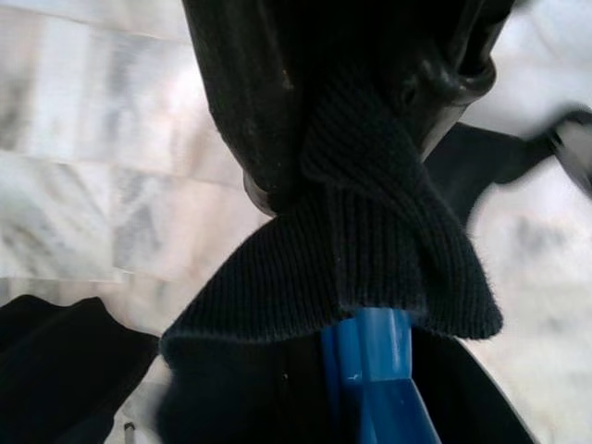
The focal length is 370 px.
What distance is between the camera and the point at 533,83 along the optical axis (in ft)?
2.033

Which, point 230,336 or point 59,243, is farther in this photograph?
point 59,243

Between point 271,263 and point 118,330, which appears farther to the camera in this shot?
point 118,330

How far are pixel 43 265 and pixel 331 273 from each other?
1092 millimetres

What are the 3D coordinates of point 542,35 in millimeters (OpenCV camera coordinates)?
(401, -312, 599)

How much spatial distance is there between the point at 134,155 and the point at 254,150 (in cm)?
83.5

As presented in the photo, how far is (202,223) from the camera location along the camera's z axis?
83.5cm

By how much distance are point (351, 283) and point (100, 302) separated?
39.78 inches

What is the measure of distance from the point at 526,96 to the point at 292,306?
0.726m

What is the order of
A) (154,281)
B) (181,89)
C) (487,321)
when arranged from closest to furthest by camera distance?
(487,321) → (181,89) → (154,281)

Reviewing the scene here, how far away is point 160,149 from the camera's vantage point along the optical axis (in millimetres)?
794

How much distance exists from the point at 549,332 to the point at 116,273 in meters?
1.007

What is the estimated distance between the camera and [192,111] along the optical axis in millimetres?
758

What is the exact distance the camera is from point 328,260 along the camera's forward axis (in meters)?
0.061

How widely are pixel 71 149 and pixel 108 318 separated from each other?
0.402 m

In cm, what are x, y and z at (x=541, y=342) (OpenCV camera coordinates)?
(54.6, 25.6, 81.7)

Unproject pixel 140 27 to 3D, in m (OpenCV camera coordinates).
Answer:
(-0.303, -0.390, 0.717)

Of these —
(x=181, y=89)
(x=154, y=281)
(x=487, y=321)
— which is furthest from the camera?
(x=154, y=281)

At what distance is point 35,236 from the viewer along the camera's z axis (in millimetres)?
914

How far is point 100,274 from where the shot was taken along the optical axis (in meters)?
0.918

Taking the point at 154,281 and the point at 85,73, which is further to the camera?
the point at 154,281

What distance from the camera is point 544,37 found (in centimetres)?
60.0

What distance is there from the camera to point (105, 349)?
2.619 feet
